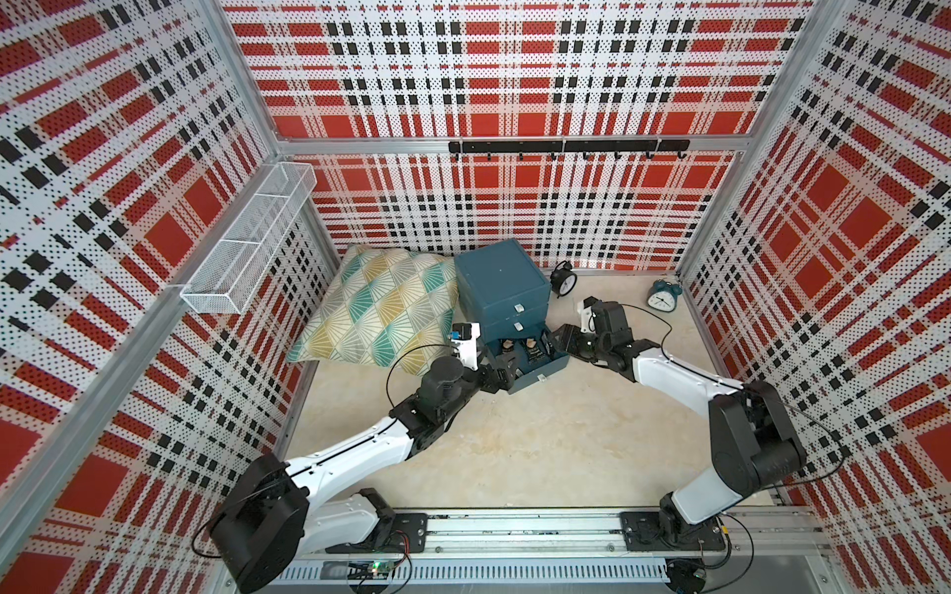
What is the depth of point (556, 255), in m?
1.273
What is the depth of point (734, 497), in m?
0.502
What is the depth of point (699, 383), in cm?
53.1
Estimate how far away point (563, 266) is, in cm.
113.9
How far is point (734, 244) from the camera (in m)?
1.026
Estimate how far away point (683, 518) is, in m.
0.634
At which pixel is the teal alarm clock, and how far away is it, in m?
(663, 295), 1.092 m
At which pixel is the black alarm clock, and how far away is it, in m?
(563, 279), 1.123 m
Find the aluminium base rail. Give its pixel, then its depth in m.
(753, 546), 0.679 m
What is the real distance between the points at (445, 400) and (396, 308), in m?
0.399
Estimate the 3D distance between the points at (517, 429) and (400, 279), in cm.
50.1
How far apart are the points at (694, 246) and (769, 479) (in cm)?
87.6
